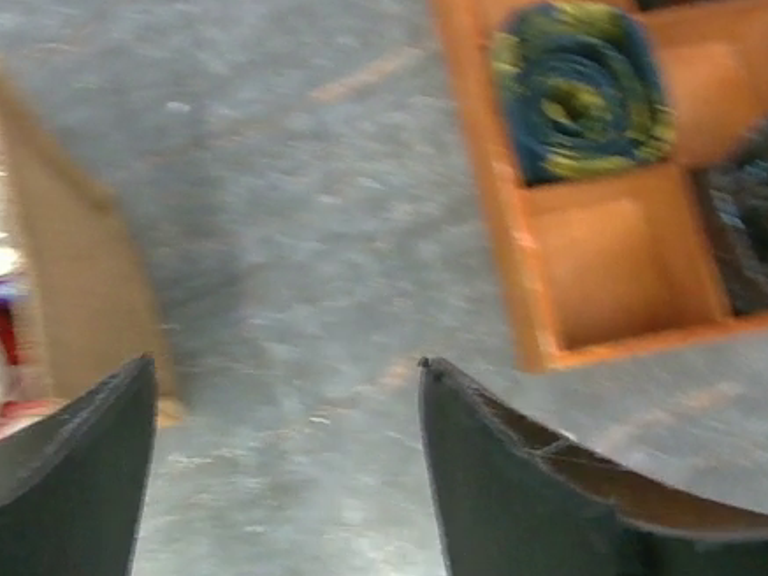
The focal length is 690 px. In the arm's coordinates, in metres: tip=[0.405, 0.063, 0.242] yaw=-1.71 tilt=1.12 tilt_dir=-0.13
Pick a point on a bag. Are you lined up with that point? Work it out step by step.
Bag: at (580, 92)
Going straight down, the gripper lands at: (300, 432)
Gap right in the picture ≈ 0.150 m
Gap up in the picture ≈ 0.172 m
Picture right, in the arm's axes = (cos(yaw), sin(yaw)) = (cos(-1.71), sin(-1.71)) = (-0.139, -0.990)
Picture up, in the arm's axes = (-sin(yaw), cos(yaw)) = (0.990, -0.139)
Move = gap right × picture right + gap up × picture up = 0.150 × (-0.139, -0.990) + 0.172 × (0.990, -0.139) = (0.149, -0.172) m
New position = tip + move = (0.405, 0.063) + (0.149, -0.172) = (0.554, -0.109) m
Distance to move = √(0.149² + (-0.172)²) = 0.228 m
Lined up (within 0.02 m)? 0.228 ≥ 0.02, so no
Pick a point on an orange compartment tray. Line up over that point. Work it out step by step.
Orange compartment tray: at (612, 276)
Going straight down, the gripper lands at: (300, 432)
Gap right in the picture ≈ 0.174 m
Gap up in the picture ≈ 0.083 m
Picture right, in the arm's axes = (cos(yaw), sin(yaw)) = (cos(-1.71), sin(-1.71)) = (-0.139, -0.990)
Picture up, in the arm's axes = (-sin(yaw), cos(yaw)) = (0.990, -0.139)
Move = gap right × picture right + gap up × picture up = 0.174 × (-0.139, -0.990) + 0.083 × (0.990, -0.139) = (0.058, -0.184) m
New position = tip + move = (0.405, 0.063) + (0.058, -0.184) = (0.463, -0.121) m
Distance to move = √(0.058² + (-0.184)²) = 0.193 m
Lined up before moving (within 0.02 m)? 0.193 ≥ 0.02, so no
